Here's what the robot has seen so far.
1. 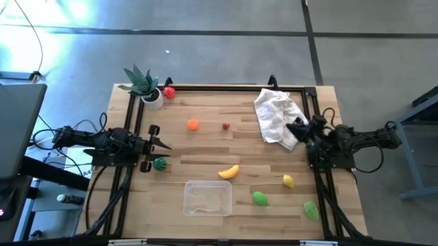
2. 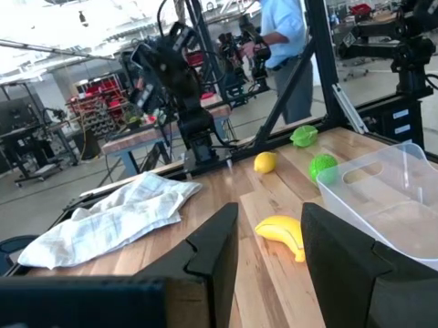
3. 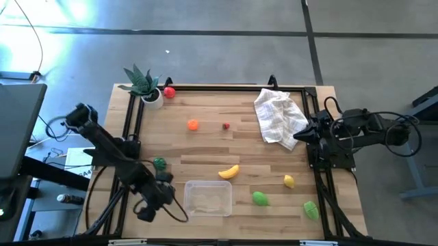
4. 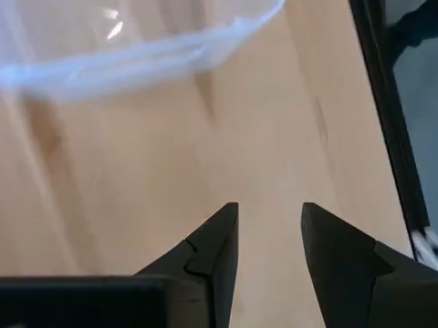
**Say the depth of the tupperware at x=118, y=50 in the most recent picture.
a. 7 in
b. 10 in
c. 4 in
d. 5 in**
a. 7 in

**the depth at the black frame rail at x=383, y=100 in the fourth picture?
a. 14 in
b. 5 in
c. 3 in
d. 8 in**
d. 8 in

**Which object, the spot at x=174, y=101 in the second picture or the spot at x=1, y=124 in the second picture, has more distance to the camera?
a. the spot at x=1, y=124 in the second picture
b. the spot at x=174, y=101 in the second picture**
a. the spot at x=1, y=124 in the second picture

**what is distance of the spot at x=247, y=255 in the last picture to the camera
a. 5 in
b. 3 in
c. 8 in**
c. 8 in

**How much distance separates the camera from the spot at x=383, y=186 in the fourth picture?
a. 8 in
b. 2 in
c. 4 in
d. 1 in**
a. 8 in

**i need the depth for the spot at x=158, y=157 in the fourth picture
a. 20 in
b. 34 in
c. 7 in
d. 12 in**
c. 7 in

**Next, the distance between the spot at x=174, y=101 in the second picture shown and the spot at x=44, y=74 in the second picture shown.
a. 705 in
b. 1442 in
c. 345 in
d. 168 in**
d. 168 in

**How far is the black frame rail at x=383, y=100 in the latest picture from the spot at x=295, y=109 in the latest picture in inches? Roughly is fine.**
3 in.

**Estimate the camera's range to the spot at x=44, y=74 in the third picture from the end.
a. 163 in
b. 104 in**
a. 163 in

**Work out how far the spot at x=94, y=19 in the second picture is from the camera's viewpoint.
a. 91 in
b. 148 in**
b. 148 in

